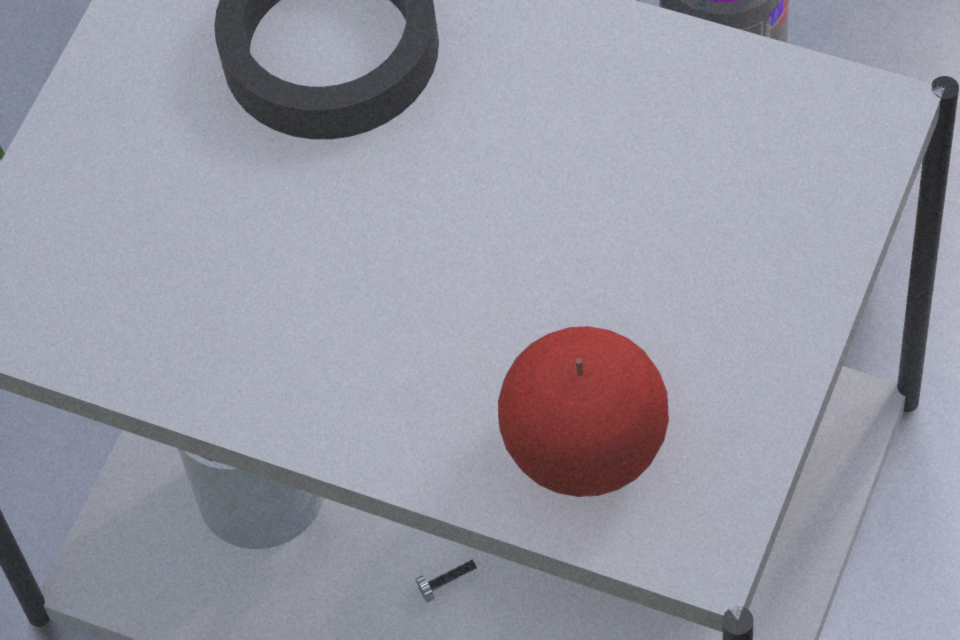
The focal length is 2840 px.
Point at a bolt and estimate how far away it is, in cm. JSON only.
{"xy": [442, 579], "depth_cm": 148.8}
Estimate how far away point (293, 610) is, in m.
1.496
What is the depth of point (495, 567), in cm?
149.9
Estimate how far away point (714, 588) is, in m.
1.175
